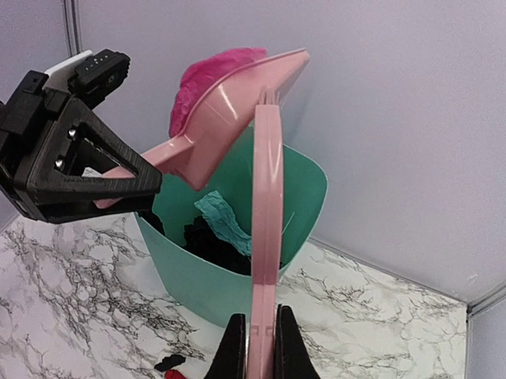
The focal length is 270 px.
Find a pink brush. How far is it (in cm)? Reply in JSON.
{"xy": [222, 112], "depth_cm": 17.5}
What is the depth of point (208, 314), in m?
0.391
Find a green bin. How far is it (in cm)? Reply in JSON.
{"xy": [215, 292], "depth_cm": 29.0}
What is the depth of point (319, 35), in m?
0.346
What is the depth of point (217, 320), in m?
0.396
